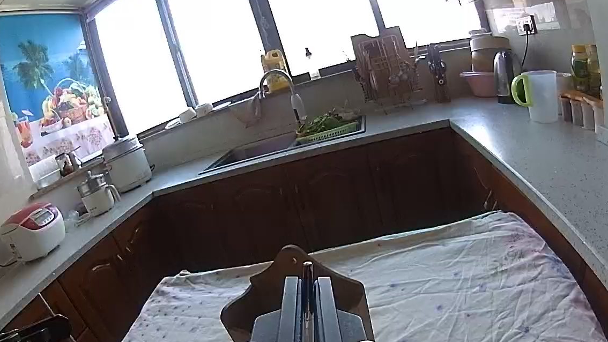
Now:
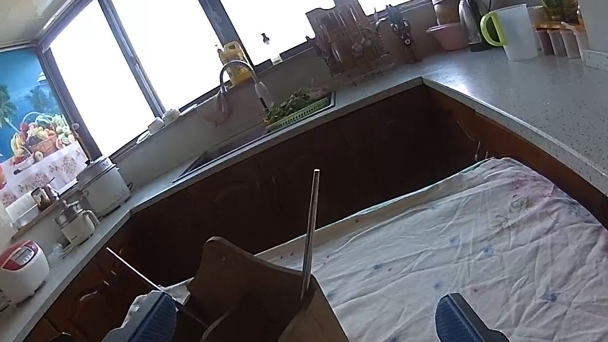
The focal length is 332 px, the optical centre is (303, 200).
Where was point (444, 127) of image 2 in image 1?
[461, 170]
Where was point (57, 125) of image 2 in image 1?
[90, 95]
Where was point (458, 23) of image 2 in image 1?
[491, 74]
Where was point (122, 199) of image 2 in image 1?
[143, 179]
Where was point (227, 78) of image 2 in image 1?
[265, 83]
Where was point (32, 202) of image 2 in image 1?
[55, 166]
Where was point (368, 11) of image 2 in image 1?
[409, 44]
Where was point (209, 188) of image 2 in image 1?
[234, 187]
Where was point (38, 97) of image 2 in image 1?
[75, 65]
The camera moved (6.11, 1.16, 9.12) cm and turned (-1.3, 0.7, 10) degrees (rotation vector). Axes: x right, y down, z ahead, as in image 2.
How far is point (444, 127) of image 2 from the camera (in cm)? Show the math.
In image 1: (461, 170)
Lens distortion: too large to triangulate
Estimated depth ~ 107.6 cm
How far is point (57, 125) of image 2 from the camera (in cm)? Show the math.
In image 1: (90, 95)
Lens distortion: too large to triangulate
Estimated depth ~ 185.2 cm
